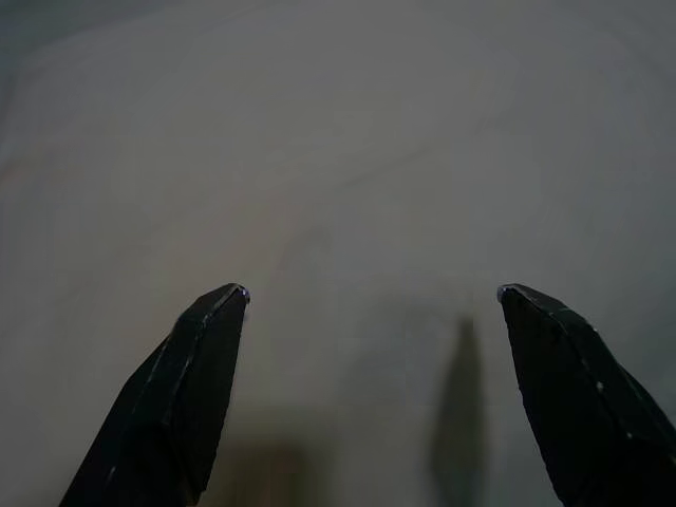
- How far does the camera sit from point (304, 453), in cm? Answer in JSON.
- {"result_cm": 11.5}
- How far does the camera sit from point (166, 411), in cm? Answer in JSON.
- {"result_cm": 6.7}
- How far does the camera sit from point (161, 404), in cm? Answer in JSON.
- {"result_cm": 6.8}
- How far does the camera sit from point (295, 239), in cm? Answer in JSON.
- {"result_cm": 15.3}
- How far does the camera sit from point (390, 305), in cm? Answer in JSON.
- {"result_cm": 13.5}
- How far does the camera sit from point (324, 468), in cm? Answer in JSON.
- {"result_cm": 11.3}
